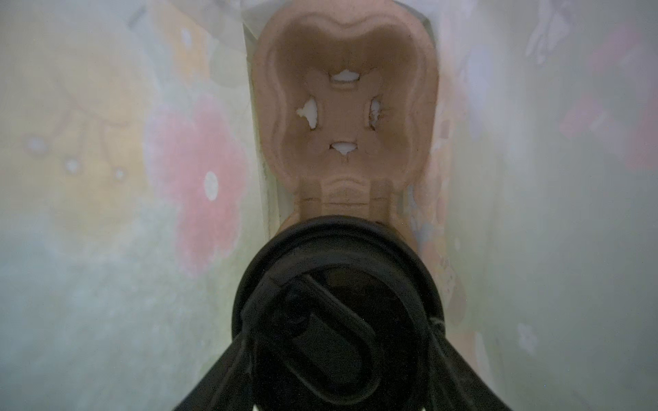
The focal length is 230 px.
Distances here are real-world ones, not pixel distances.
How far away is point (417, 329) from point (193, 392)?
0.216ft

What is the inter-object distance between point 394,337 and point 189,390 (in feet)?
0.608

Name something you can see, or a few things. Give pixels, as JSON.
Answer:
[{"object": "carrier", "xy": [342, 106]}]

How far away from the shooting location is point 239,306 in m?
0.089

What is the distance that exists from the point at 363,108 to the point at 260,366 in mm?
141

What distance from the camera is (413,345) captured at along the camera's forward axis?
0.080m

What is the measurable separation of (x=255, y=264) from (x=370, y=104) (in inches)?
4.64

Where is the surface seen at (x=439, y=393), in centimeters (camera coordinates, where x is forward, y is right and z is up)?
(6.3, 2.8, -4.9)

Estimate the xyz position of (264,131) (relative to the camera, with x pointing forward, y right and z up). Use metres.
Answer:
(0.149, -0.047, 0.043)

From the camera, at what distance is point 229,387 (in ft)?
0.208

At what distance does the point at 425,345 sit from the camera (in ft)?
0.254

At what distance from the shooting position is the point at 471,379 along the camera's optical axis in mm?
59

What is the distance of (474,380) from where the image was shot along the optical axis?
0.059 meters

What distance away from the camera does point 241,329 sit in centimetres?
8.5

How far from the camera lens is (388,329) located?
3.10 inches
